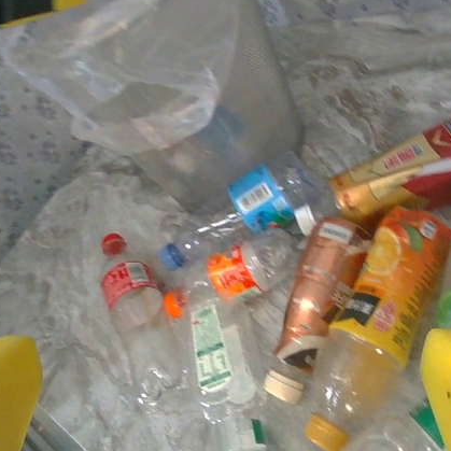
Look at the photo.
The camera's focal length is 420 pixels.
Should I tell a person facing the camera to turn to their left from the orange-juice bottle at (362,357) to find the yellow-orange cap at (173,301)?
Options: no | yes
no
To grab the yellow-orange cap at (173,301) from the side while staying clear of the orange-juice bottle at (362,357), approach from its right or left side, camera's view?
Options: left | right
left
